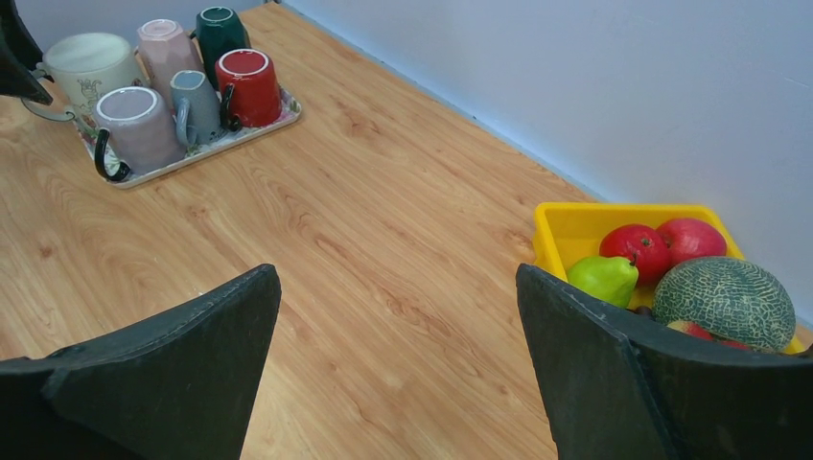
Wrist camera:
Question: Sweeping your gaze up the frame from its lower edge, which would you notice first, the red mug at <246, 76> or the handle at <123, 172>?
(a) the red mug
(b) the handle
Answer: b

Question: If the robot kept only the right half of the image, would the handle still be visible?
(a) no
(b) yes
Answer: a

Question: To have a horizontal scan of the image reach the handle only after the red mug at <246, 76>, should it begin at the left or right edge?
(a) right
(b) left
Answer: a

Question: If the photo is revealed on screen with an upward wipe, which of the cream mug at <91, 66> or the handle shows up first?
(a) the handle
(b) the cream mug
Answer: a

Question: Does nudging the red mug at <246, 76> toward the left edge of the picture mean closing in on the cream mug at <91, 66> sideways?
(a) no
(b) yes
Answer: b

